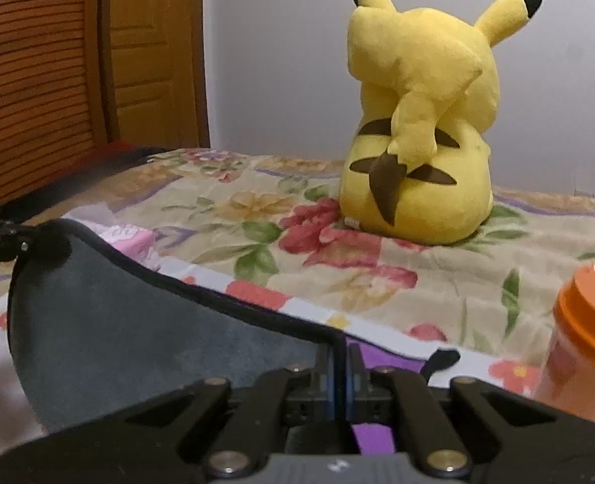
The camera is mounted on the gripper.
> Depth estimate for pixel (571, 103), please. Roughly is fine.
Maybe 105 cm.
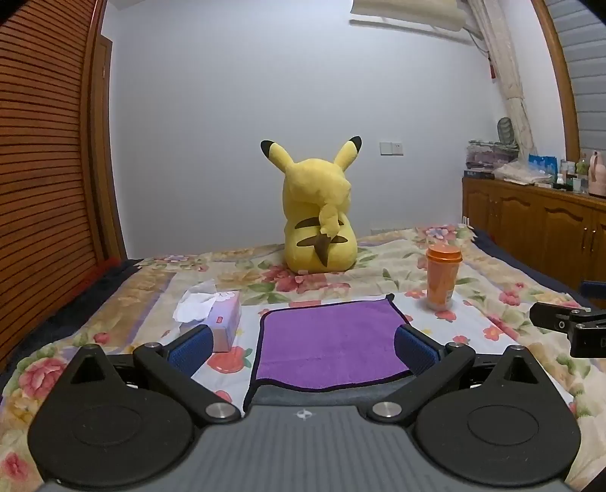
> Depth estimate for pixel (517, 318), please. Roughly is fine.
Maybe 50 cm.
